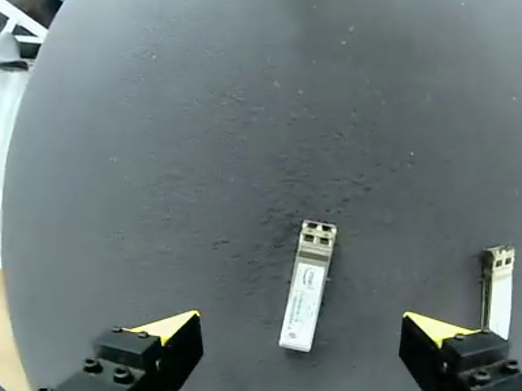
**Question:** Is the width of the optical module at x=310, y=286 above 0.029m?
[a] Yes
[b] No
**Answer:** b

